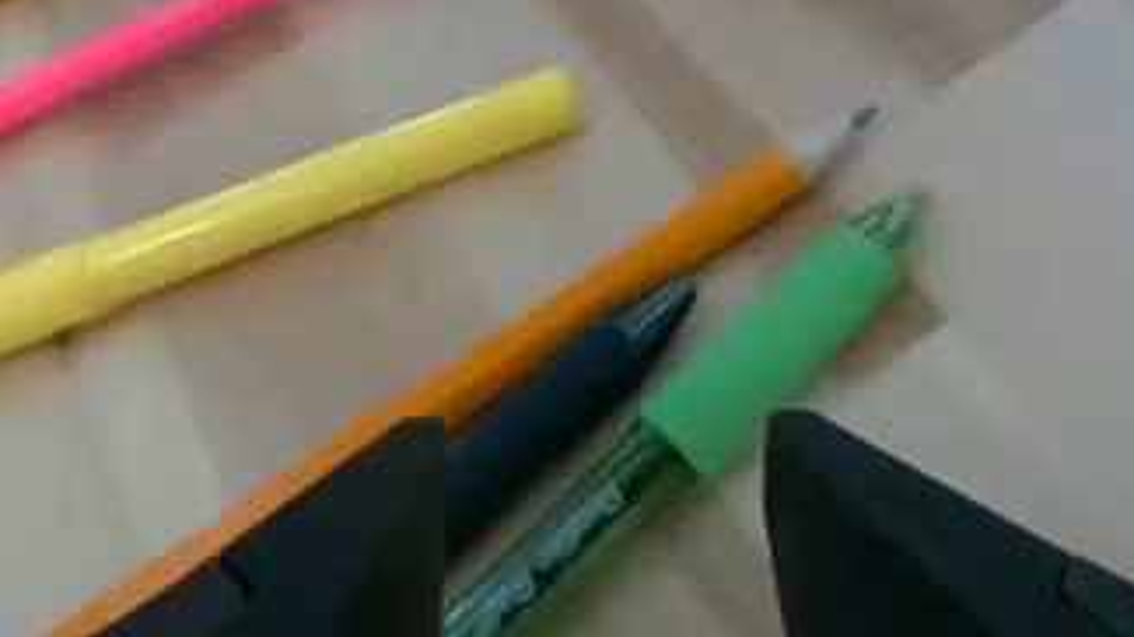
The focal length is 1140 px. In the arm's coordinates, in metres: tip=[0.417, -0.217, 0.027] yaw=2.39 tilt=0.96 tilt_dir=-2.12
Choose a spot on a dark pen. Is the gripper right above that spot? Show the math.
Dark pen: at (554, 411)
Going straight down, the gripper lands at: (660, 565)
Gap right in the picture ≈ -0.011 m
Gap up in the picture ≈ 0.018 m
Picture right, in the arm's axes = (cos(yaw), sin(yaw)) = (cos(2.39), sin(2.39)) = (-0.731, 0.683)
Picture up, in the arm's axes = (-sin(yaw), cos(yaw)) = (-0.683, -0.731)
Move = gap right · picture right + gap up · picture up = -0.011 · (-0.731, 0.683) + 0.018 · (-0.683, -0.731) = (-0.004, -0.021) m
New position = tip + move = (0.417, -0.217) + (-0.004, -0.021) = (0.413, -0.238) m
Distance to move = √((-0.004)² + (-0.021)²) = 0.021 m
Lined up (within 0.02 m)? 0.021 ≥ 0.02, so no
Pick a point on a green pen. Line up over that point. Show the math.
Green pen: at (729, 376)
Going straight down, the gripper lands at: (660, 565)
Gap right in the picture ≈ 0.010 m
Gap up in the picture ≈ 0.019 m
Picture right, in the arm's axes = (cos(yaw), sin(yaw)) = (cos(2.39), sin(2.39)) = (-0.731, 0.683)
Picture up, in the arm's axes = (-sin(yaw), cos(yaw)) = (-0.683, -0.731)
Move = gap right · picture right + gap up · picture up = 0.010 · (-0.731, 0.683) + 0.019 · (-0.683, -0.731) = (-0.020, -0.007) m
New position = tip + move = (0.417, -0.217) + (-0.020, -0.007) = (0.397, -0.224) m
Distance to move = √((-0.020)² + (-0.007)²) = 0.021 m
Already lined up (within 0.02 m)? 0.021 ≥ 0.02, so no
